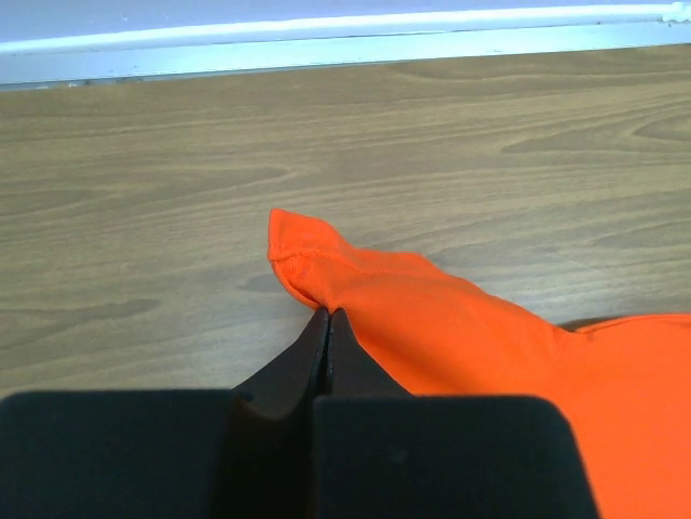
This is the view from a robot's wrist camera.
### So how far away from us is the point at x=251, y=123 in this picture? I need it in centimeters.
28.2

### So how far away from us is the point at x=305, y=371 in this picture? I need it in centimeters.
9.0

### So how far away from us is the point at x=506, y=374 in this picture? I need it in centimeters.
27.0

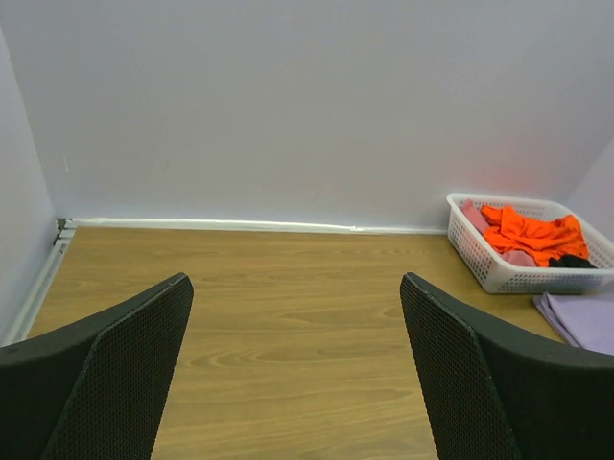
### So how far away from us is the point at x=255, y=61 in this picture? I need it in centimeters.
63.0

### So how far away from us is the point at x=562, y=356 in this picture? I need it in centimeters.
6.8

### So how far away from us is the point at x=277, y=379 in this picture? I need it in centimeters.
53.3

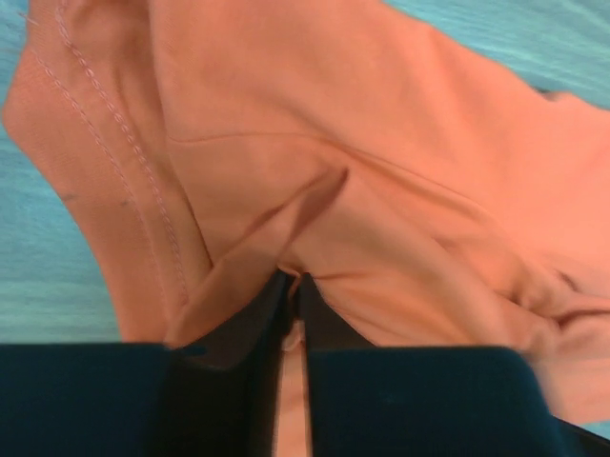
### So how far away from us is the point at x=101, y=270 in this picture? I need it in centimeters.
13.4

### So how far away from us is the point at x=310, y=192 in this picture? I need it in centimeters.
13.6

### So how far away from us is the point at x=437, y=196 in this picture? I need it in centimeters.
15.2

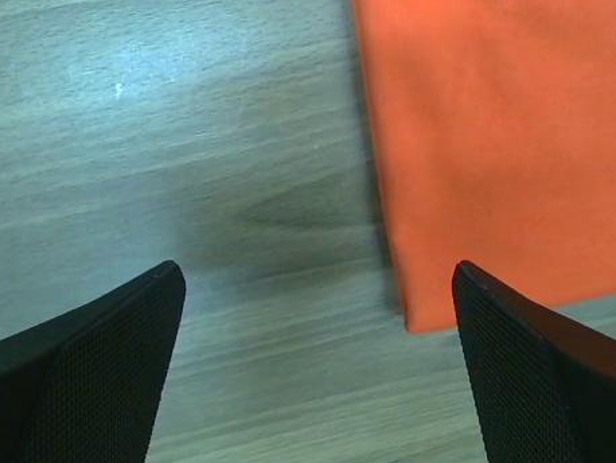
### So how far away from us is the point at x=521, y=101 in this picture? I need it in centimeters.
17.9

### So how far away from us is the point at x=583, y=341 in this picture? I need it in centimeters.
8.7

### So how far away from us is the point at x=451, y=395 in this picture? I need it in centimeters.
21.6

